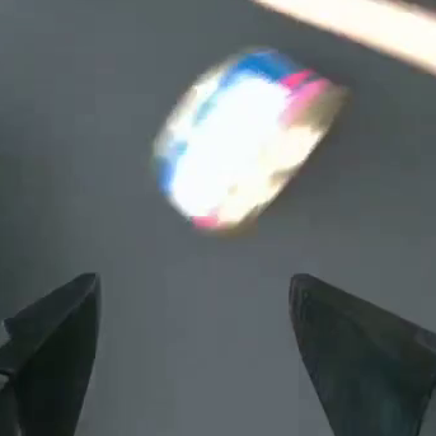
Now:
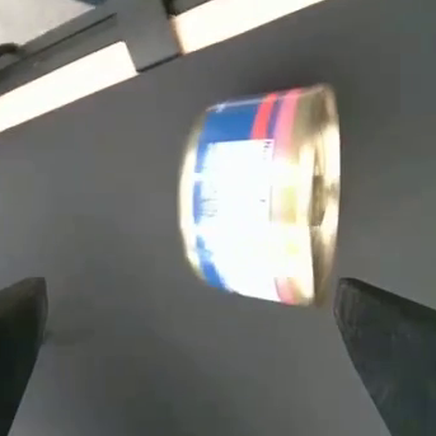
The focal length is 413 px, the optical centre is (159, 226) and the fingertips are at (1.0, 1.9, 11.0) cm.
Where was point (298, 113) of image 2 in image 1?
[312, 102]
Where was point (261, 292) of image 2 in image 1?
[193, 209]
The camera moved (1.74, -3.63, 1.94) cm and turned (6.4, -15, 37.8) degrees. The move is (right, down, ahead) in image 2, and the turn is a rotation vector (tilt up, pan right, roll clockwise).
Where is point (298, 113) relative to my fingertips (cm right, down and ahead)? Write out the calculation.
In image 1: (312, 102)
Lens distortion: small
With the camera's turn undone = (312, 102) rotated by (-6.4, 15, -37.8) degrees = (325, 31)
Disparity in y = 31 - 113 = -82 px
Pixels from centre = 31 - 226 = -195 px
Depth = (focal length * move down - pixels from centre * move ahead) / disparity = (413 * (-3.63) - (-195) * 1.94) / (-82) = (-1499.19 - (-378.3)) / (-82) = -1120.89 / (-82) = 13.7 cm
Right of the camera = (x - centre x) * depth / focal length = (298 - 159) * 13.7 / 413 = 4.6 cm
Down from the camera = (y - centre y) * depth / focal length = (113 - 226) * 13.7 / 413 = -3.7 cm
From the fingertips = (right, down, depth) - fingertips = (4.6, -3.7, 13.7) - (1.0, 1.9, 11.0) = (3.6, -5.6, 2.7) cm
Would the fingertips close on that exact spot? no
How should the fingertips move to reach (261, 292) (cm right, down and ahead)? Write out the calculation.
In image 1: (193, 209)
Lens distortion: small
With the camera's turn undone = (193, 209) rotated by (-6.4, 15, -37.8) degrees = (295, 198)
Disparity in y = 198 - 292 = -94 px
Pixels from centre = 198 - 226 = -28 px
Depth = (focal length * move down - pixels from centre * move ahead) / disparity = (413 * (-3.63) - (-28) * 1.94) / (-94) = (-1499.19 - (-54.32)) / (-94) = -1444.87 / (-94) = 15.4 cm
Right of the camera = (x - centre x) * depth / focal length = (261 - 159) * 15.4 / 413 = 3.8 cm
Down from the camera = (y - centre y) * depth / focal length = (292 - 226) * 15.4 / 413 = 2.5 cm
From the fingertips = (right, down, depth) - fingertips = (3.8, 2.5, 15.4) - (1.0, 1.9, 11.0) = (2.8, 0.6, 4.4) cm
Would the fingertips close on that exact spot? no
